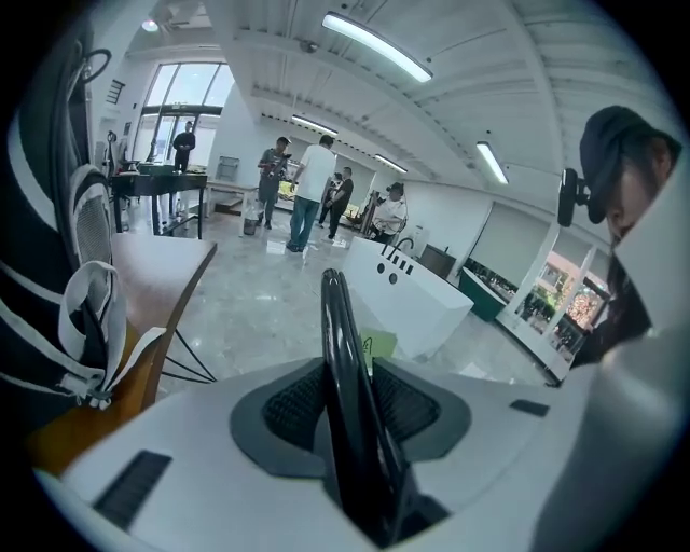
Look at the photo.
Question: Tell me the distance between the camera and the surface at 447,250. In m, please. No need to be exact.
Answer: About 4.3 m

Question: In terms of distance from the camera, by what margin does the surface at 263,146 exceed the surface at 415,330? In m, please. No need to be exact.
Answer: About 2.6 m

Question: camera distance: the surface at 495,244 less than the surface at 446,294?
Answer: No

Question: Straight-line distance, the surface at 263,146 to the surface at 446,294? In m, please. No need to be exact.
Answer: About 6.1 m

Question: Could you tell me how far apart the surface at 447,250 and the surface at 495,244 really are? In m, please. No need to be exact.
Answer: About 1.3 m

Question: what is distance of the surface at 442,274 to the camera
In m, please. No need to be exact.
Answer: About 4.0 m

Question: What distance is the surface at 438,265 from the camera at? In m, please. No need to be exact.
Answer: About 3.9 m

